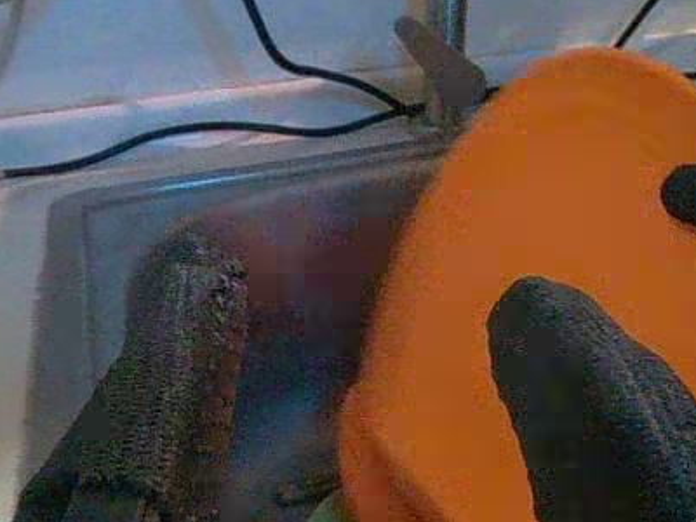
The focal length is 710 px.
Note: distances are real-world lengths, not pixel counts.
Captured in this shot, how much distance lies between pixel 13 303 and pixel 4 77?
0.196m

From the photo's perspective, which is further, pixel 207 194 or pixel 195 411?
pixel 207 194

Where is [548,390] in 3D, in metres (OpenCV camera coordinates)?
(0.025, 0.016, 0.088)

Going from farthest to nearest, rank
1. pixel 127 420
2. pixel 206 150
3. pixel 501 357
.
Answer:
pixel 206 150
pixel 501 357
pixel 127 420

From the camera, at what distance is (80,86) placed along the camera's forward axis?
0.450m

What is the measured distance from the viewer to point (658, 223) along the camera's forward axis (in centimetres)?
27.7

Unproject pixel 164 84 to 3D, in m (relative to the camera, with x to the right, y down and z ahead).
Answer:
(-0.125, -0.119, 0.470)

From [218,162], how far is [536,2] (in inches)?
11.11

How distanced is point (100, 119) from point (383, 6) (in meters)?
0.211

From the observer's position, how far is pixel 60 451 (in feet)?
0.217

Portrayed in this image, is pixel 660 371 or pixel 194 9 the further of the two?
pixel 194 9

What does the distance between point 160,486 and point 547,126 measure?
0.283 metres

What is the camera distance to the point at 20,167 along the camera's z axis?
1.453 feet

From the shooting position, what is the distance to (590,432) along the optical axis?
7.7 cm

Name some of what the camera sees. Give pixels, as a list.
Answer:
- orange plate (632, 287)

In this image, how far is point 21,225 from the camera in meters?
0.378

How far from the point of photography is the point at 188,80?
0.475m

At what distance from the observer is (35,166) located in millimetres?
444
